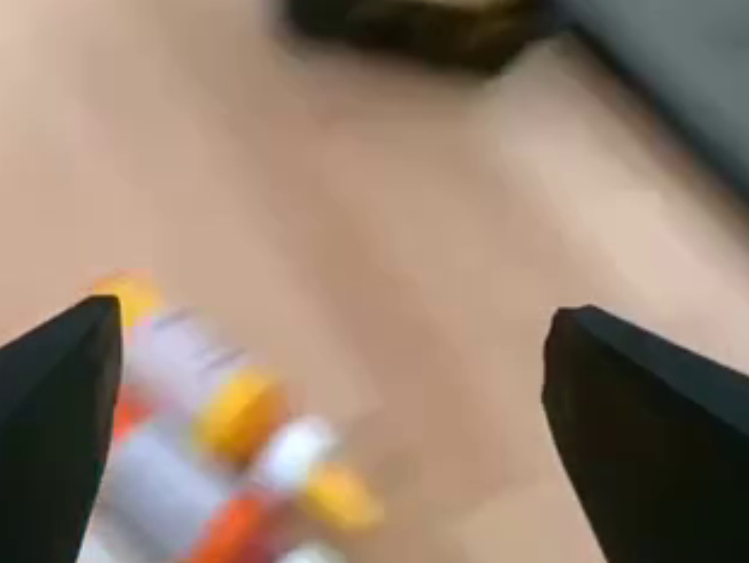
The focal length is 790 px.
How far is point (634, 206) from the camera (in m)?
0.401
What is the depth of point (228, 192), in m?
0.355
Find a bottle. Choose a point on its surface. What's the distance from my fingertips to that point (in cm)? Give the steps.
Where the fingertips would meet: pixel (340, 329), depth ≈ 10.9 cm
Bottle: pixel (184, 368), depth ≈ 26.0 cm
Forward = object depth - fingertip depth = 26.0 - 10.9 = 15.1 cm
Right of the fingertips ≈ -3.7 cm
Down from the fingertips ≈ 3.9 cm
Distance = √(forward² + right² + down²) = √(15.1² + (-3.7)² + 3.9²) = 16.0 cm
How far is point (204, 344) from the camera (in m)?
0.269
